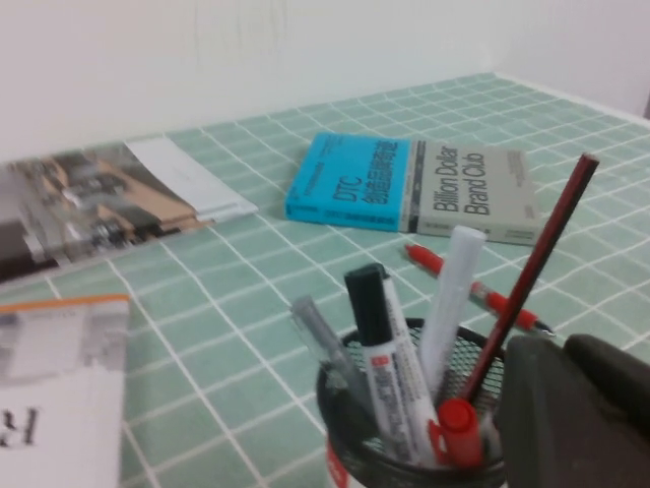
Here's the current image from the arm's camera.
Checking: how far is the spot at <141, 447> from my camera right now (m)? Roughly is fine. 0.36 metres
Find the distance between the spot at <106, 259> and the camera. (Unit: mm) 539 millimetres
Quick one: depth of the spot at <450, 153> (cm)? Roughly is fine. 70 centimetres
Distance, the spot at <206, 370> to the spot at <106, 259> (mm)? 178 millimetres
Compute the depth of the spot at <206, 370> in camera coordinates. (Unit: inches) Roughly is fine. 17 inches
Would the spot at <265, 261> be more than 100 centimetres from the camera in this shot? no
